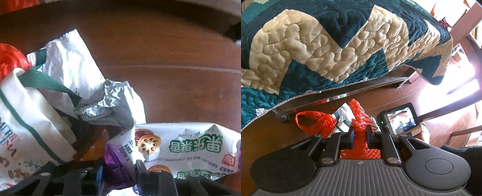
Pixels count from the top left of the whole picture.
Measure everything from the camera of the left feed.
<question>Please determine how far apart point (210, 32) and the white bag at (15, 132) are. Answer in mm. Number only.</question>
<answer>310</answer>
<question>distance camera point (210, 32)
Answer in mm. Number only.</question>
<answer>244</answer>
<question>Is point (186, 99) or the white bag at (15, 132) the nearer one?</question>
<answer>white bag at (15, 132)</answer>
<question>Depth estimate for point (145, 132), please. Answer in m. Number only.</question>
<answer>0.16</answer>
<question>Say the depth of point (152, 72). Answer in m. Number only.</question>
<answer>0.23</answer>
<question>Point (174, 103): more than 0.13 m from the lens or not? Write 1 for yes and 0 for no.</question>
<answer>1</answer>
